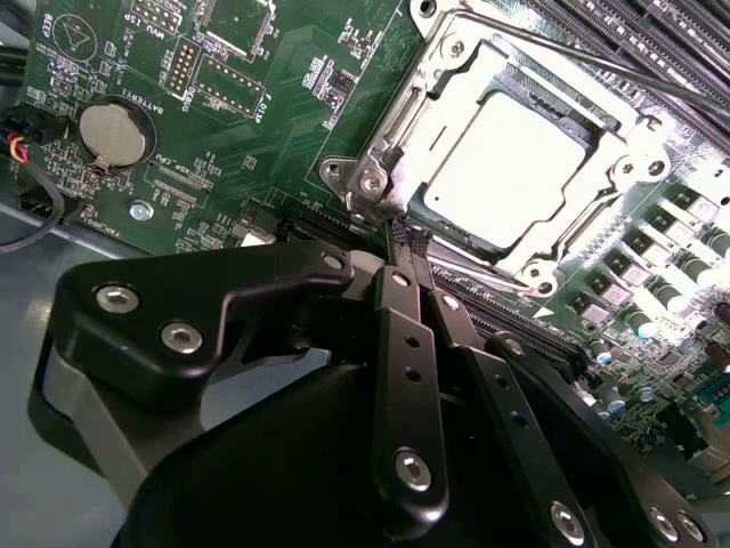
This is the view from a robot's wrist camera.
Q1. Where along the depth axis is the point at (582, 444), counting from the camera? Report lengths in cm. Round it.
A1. 9 centimeters

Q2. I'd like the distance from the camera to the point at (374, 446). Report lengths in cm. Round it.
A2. 7 centimeters

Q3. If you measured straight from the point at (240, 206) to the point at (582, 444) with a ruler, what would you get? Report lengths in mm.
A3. 126 millimeters

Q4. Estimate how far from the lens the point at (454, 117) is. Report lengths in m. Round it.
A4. 0.14 meters

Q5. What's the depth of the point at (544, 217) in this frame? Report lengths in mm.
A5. 156 millimeters

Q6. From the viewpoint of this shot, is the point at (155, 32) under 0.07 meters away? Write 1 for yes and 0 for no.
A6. 0

